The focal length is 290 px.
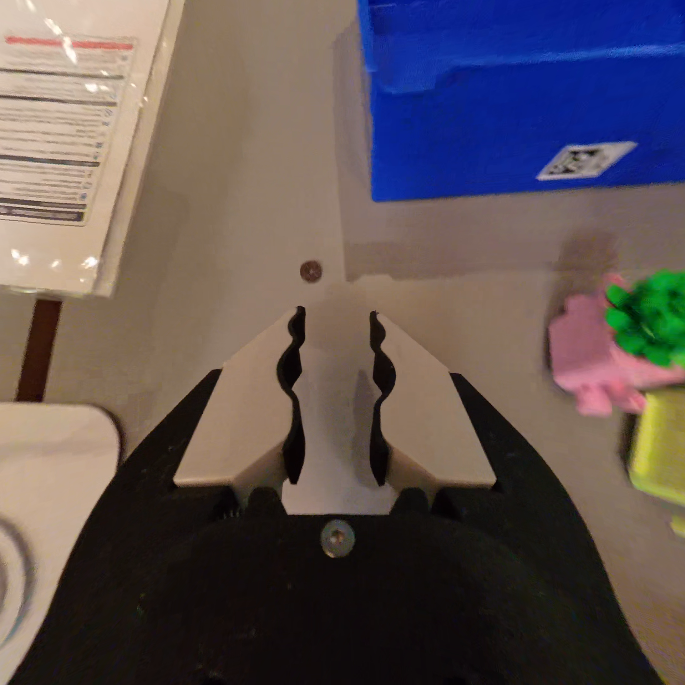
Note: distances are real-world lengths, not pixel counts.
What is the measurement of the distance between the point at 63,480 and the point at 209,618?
0.738ft

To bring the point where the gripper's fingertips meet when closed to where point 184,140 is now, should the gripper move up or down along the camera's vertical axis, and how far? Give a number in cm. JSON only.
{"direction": "up", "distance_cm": 15.0}

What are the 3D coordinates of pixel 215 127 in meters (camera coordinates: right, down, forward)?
(-0.104, -0.176, 0.235)

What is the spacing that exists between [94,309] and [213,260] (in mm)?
94

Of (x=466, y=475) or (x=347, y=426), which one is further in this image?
(x=347, y=426)

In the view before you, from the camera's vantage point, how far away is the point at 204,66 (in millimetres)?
245

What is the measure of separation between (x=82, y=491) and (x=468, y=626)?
9.58 inches

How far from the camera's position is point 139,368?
0.668 ft

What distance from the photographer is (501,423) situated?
0.252 feet

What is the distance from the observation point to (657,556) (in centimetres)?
17.7

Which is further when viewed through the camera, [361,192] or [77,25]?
[77,25]

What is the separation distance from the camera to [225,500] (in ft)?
0.198

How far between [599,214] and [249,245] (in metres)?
0.263

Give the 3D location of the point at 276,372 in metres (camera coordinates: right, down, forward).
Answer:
(-0.022, 0.010, 0.094)

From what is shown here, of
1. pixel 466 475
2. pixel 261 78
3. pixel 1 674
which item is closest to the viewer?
pixel 466 475

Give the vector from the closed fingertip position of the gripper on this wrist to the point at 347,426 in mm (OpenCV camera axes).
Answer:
(3, 71, 42)

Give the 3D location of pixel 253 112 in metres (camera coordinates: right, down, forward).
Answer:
(-0.073, -0.189, 0.237)

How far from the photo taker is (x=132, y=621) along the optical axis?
1.62 inches

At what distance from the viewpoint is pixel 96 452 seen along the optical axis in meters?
0.190

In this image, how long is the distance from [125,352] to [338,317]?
15.4 cm

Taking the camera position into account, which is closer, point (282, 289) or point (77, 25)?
point (282, 289)

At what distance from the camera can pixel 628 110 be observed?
0.145 meters

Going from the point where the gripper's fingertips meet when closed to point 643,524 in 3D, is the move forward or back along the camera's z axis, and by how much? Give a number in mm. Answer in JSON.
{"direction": "forward", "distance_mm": 27}

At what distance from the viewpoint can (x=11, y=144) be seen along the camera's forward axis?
235 mm

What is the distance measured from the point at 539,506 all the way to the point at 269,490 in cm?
5.6

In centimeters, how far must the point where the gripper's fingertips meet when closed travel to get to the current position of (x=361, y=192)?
12.4

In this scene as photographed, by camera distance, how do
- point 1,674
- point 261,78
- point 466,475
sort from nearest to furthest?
point 466,475, point 1,674, point 261,78
